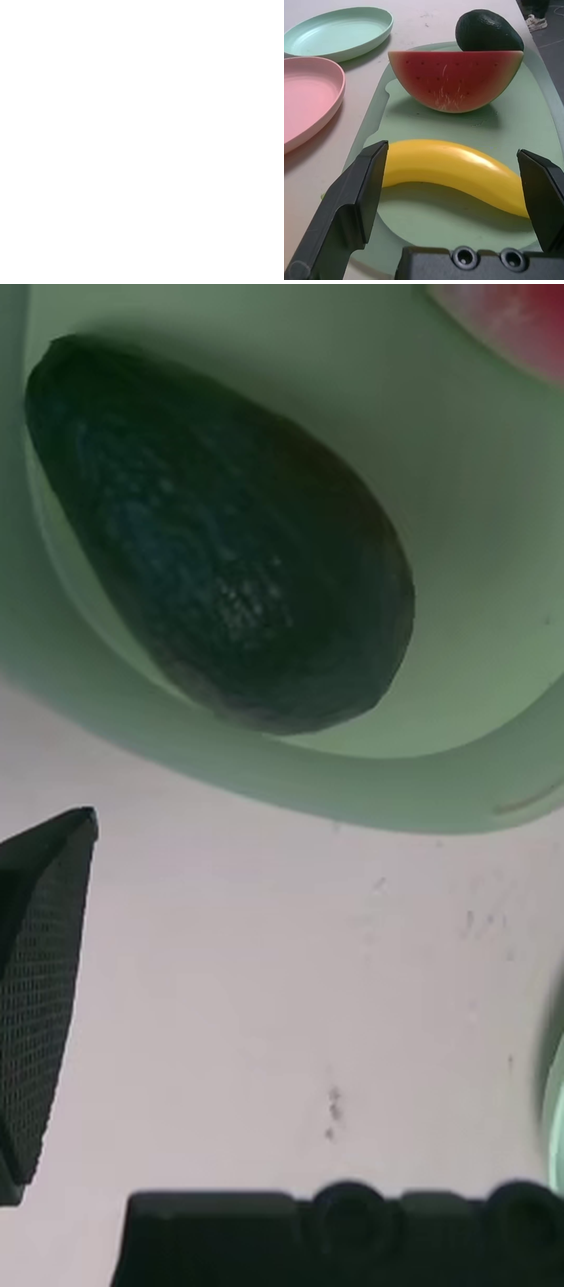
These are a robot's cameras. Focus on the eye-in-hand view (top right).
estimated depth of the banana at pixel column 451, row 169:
0.182 meters
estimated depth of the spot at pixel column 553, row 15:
2.165 meters
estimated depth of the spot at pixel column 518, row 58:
0.209 meters
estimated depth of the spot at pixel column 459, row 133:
0.248 meters
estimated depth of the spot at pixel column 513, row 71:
0.217 meters
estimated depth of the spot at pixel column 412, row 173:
0.193 meters
